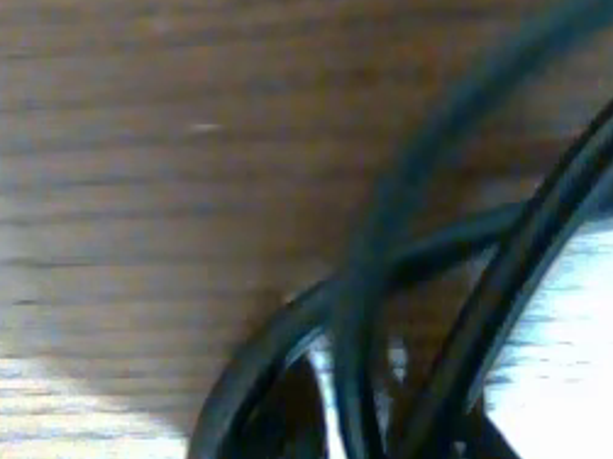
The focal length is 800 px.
**Question:** depth from camera for point column 169, row 181
A. 14.1 cm B. 4.8 cm C. 2.8 cm D. 8.2 cm
**Answer:** D.

**Question:** Is the separation between point column 162, row 379 and the camera under 20 cm?
A. Yes B. No
**Answer:** A.

**Question:** Distance, point column 72, row 30 to point column 577, row 308?
A. 1.5 cm B. 5.9 cm C. 3.0 cm
**Answer:** B.

**Question:** How far does the camera sit from point column 72, row 30?
A. 7.6 cm B. 4.0 cm
**Answer:** A.

**Question:** From where this photo was taken, how far away is point column 577, row 308?
A. 3.9 cm B. 8.5 cm C. 0.8 cm D. 1.8 cm
**Answer:** B.

**Question:** Find the distance between point column 277, row 140 and the camera.
A. 12.6 cm B. 3.1 cm C. 5.0 cm D. 7.9 cm
**Answer:** D.

